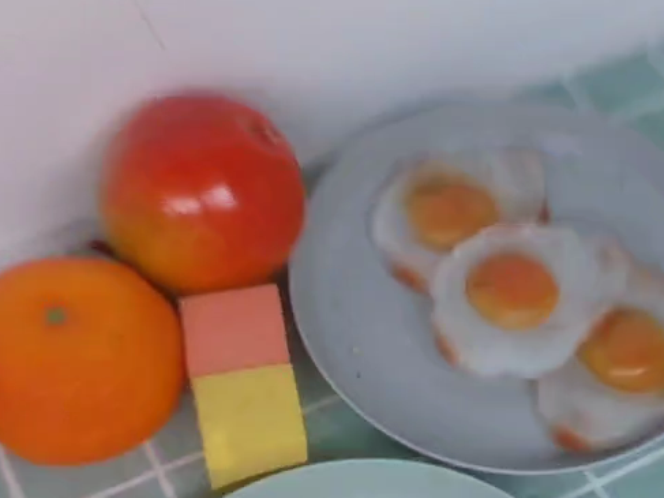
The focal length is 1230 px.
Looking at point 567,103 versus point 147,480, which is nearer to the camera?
point 147,480

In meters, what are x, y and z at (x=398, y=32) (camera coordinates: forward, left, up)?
(0.524, -0.028, 0.090)

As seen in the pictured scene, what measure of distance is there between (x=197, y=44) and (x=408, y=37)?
93mm

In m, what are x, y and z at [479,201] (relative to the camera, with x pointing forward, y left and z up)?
(0.525, -0.062, 0.021)

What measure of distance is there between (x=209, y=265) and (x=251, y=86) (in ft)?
0.282

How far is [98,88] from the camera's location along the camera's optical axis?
1.590 ft

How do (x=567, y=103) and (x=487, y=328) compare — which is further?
(x=567, y=103)

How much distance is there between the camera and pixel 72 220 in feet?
1.747

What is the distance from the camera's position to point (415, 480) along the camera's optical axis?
17.41 inches

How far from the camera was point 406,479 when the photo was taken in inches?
17.44

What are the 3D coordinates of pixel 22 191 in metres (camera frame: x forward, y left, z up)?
(0.511, 0.119, 0.021)

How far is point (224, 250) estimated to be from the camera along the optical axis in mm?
468

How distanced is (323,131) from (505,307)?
0.122 meters

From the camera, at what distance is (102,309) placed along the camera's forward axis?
44.4cm

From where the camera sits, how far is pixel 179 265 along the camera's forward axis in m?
0.467

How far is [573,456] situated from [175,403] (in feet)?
0.492

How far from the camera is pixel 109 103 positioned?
1.611 ft

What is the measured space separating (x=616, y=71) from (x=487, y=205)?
111mm

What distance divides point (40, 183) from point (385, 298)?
0.462 feet

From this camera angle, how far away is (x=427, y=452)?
44.7 centimetres
